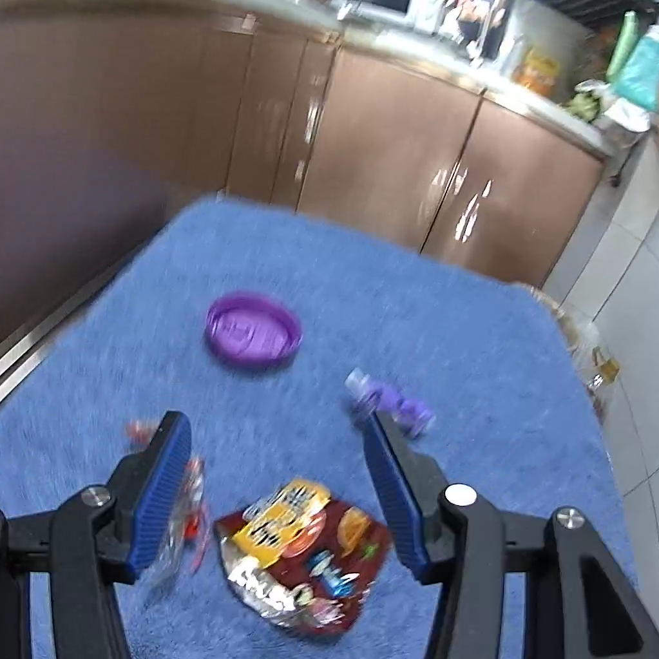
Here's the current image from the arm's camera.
grip width for the purple lid (centimeters) = 9
camera range to the snack wrapper at (303, 557) (centimeters) = 19
